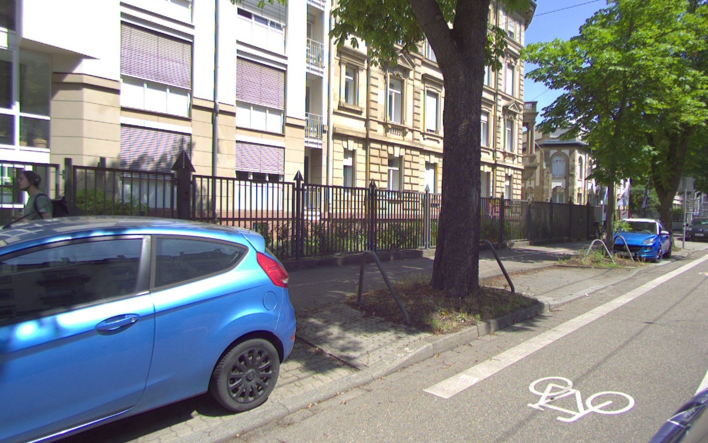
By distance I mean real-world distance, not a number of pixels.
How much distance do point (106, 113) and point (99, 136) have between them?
2.30ft

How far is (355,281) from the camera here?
8.15 m

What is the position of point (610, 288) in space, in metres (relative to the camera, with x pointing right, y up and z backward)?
(5.54, -1.39, -9.00)

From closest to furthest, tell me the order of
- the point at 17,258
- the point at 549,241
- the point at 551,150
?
the point at 17,258
the point at 549,241
the point at 551,150

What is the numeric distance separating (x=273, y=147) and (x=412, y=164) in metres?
8.29

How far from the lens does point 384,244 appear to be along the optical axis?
12164 mm

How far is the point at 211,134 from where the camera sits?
1416cm

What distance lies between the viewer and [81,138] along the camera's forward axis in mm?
11526

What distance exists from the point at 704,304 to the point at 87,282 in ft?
30.4

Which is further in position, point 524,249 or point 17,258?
point 524,249

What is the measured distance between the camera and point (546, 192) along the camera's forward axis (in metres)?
39.7

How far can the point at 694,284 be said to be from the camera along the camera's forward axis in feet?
30.9

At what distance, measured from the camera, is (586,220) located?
23729 millimetres

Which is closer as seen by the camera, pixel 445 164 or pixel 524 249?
pixel 445 164

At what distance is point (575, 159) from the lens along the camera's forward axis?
128 feet

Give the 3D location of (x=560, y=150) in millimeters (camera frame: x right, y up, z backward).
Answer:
(19628, 6486, -39379)

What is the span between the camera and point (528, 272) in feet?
35.2

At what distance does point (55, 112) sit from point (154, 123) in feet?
8.35

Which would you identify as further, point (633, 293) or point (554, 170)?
point (554, 170)

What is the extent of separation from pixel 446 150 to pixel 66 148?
10846mm

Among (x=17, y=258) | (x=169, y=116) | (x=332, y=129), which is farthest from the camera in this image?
(x=332, y=129)

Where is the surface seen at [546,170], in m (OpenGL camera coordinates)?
(18.39, 4.66, -39.62)

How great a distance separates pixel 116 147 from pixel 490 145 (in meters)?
22.4
